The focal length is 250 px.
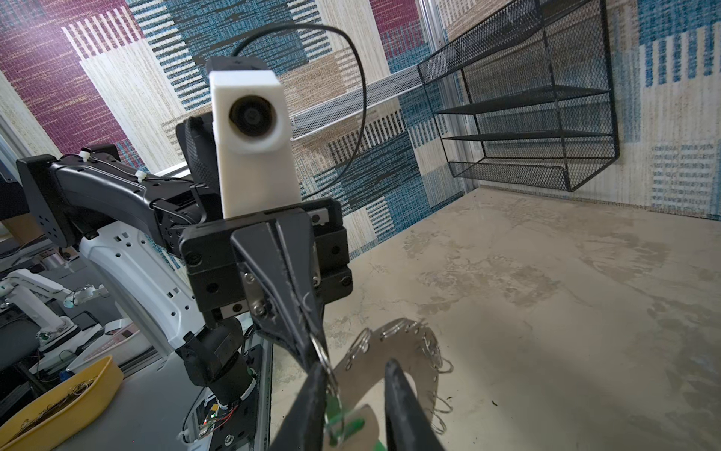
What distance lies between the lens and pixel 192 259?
0.462 feet

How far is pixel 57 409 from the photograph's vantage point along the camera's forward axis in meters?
0.581

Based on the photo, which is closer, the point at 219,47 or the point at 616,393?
the point at 616,393

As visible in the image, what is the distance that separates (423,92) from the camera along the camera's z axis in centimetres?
77.0

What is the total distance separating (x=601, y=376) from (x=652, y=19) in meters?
0.476

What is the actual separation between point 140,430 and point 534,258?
0.791 metres

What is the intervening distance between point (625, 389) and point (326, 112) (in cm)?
69.1

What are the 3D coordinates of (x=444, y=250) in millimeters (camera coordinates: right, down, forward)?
(204, 62, 587)

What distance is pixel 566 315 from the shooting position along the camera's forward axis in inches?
13.38

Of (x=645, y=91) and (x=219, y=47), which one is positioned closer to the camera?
(x=645, y=91)

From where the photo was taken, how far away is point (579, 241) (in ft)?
1.454

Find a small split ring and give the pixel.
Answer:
[320,350]

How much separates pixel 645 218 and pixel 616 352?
28.3cm

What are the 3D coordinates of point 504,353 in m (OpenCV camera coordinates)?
(0.193, 0.160, 0.329)

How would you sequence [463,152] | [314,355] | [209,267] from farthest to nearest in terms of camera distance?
1. [463,152]
2. [209,267]
3. [314,355]

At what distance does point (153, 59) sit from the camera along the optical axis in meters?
0.575

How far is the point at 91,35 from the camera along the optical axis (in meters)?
0.538

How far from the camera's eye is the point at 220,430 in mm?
403
